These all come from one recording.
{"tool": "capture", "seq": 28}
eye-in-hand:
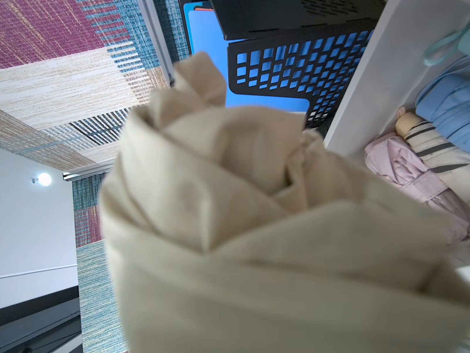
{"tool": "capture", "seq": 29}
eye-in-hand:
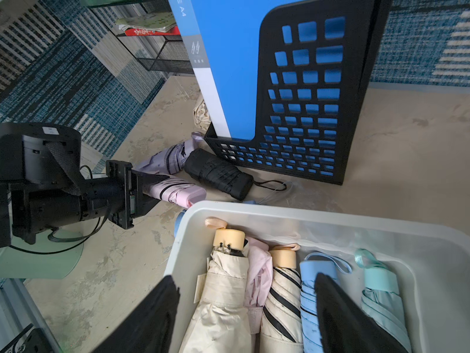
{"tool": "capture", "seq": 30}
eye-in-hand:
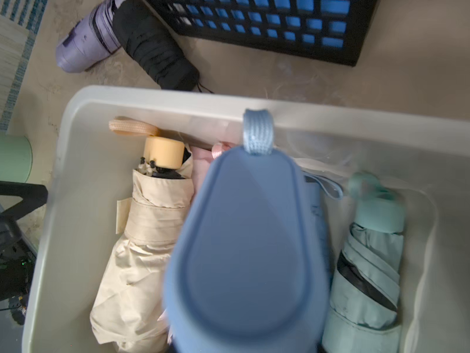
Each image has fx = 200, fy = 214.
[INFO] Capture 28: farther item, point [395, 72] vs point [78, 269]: Point [78, 269]
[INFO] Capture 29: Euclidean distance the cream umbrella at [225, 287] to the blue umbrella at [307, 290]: 109 mm
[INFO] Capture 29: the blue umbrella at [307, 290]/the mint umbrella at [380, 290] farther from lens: The blue umbrella
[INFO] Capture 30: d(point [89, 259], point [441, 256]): 283 mm
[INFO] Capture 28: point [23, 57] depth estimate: 446 mm
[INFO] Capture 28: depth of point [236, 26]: 262 mm
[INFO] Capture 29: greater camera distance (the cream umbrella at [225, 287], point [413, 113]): Point [413, 113]
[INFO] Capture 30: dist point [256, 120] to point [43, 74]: 585 mm
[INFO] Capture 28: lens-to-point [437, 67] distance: 237 mm
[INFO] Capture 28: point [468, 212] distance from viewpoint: 243 mm
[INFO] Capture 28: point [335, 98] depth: 437 mm
